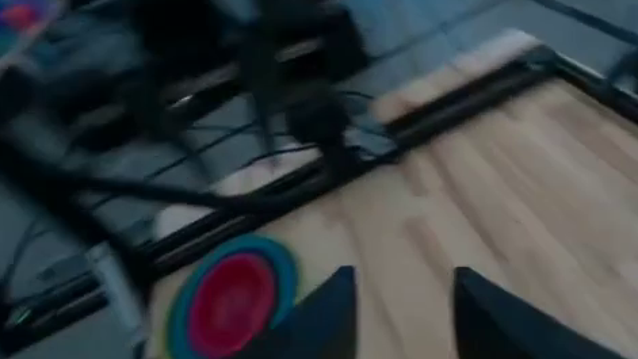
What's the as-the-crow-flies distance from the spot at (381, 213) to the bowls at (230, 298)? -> Roughly 230 millimetres.
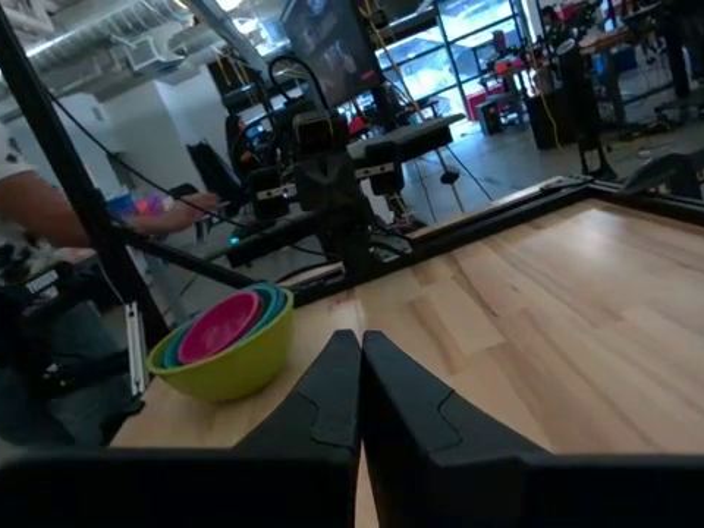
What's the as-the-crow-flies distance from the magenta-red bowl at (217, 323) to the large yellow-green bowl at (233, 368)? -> Roughly 100 millimetres.
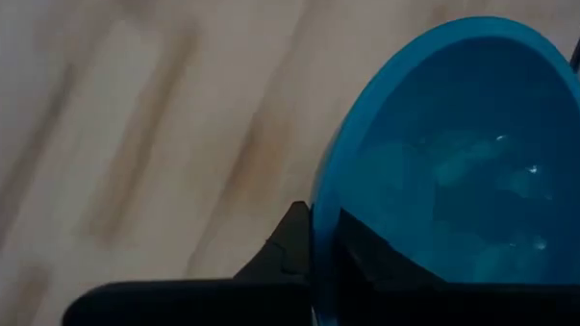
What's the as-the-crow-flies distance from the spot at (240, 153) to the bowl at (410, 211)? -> Roughly 174 millimetres.
